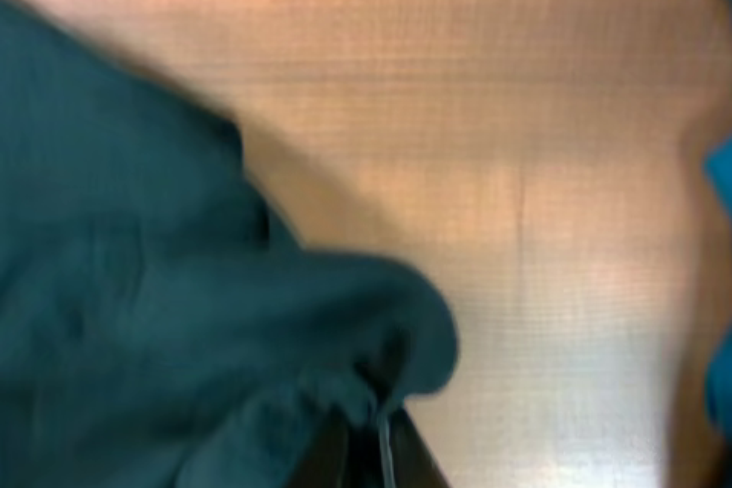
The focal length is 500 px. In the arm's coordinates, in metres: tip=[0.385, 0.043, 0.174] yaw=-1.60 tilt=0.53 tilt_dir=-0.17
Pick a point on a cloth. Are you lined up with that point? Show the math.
Cloth: at (127, 346)
Going straight down, the gripper lands at: (337, 340)
Gap right in the picture ≈ -0.114 m
Gap up in the picture ≈ -0.003 m
Picture right, in the arm's axes = (cos(yaw), sin(yaw)) = (cos(-1.60), sin(-1.60)) = (-0.029, -1.000)
Picture up, in the arm's axes = (-sin(yaw), cos(yaw)) = (1.000, -0.029)
Move = gap right × picture right + gap up × picture up = -0.114 × (-0.029, -1.000) + (-0.003) × (1.000, -0.029) = (0.000, 0.114) m
Target = tip + move = (0.385, 0.043) + (0.000, 0.114) = (0.385, 0.157) m
Length of the move = √(0.000² + 0.114²) = 0.114 m
Lined up (within 0.02 m)? 0.114 ≥ 0.02, so no
